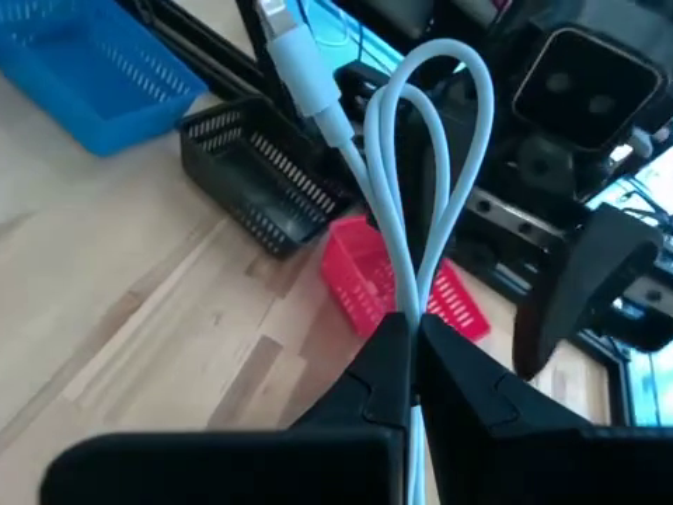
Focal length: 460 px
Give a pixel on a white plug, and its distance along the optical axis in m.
(296, 63), 0.094 m
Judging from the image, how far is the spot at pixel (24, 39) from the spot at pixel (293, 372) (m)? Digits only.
0.375
